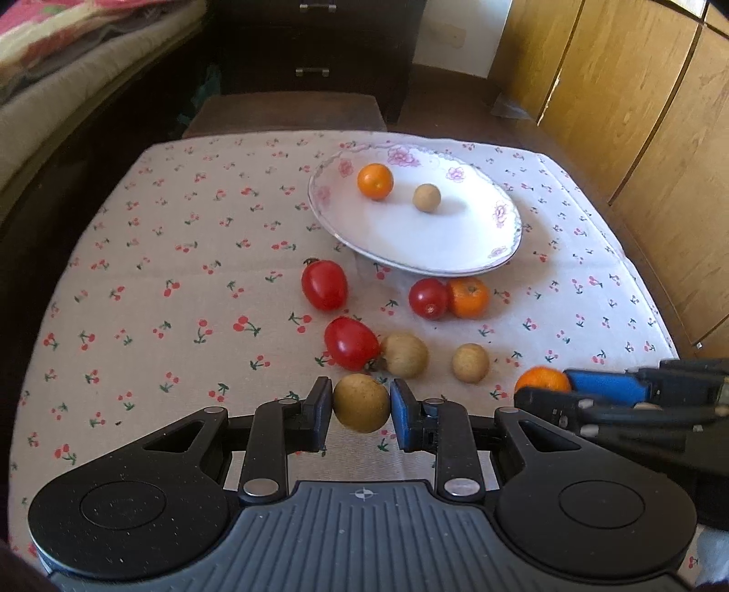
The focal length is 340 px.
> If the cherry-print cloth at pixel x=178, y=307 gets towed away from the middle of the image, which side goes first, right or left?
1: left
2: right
1
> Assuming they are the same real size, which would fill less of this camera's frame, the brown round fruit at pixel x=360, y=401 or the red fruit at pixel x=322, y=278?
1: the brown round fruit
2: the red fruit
2
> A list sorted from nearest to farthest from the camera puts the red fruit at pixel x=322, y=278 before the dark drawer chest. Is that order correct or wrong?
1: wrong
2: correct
2
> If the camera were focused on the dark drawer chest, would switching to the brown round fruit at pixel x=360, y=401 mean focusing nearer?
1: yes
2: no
1
